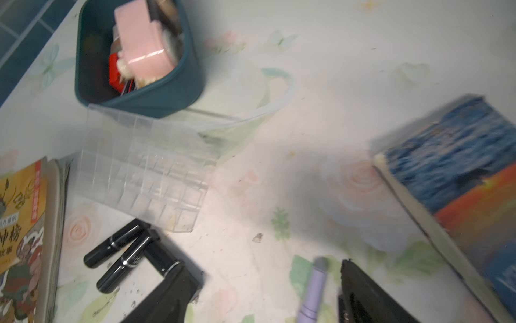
How far forward must the end effector still travel before its fingertips draw even with the blue book at <460, 173>? In mm, please.
Answer:
103 mm
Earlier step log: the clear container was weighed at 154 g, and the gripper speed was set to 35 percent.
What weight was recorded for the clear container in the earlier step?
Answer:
The clear container was recorded at 154 g.
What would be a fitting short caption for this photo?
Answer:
Assorted items on a floral tablecloth
How far off are the gripper fingertips from the teal tray at <167, 95>? In mm, please.
Answer:
244 mm
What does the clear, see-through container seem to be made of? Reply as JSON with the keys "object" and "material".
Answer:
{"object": "clear container", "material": "plastic"}
How far is the point at <312, 291> in front of your fingers, counting only the direction they point? In mm, please.
Answer:
53 mm
what sideways move puts the gripper in line with the blue book at <460, 173>? In mm, please.
Answer:
right by 204 mm
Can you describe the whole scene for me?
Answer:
A pale surface with a faded floral and leaf pattern holds a scattering of small items. A dark teal container with pink and red things inside is at the top left, next to a clear container, with some black objects below. Book-like items lie at the left and right edges, and a slim purple object sits near the dark gripper tips at the bottom.
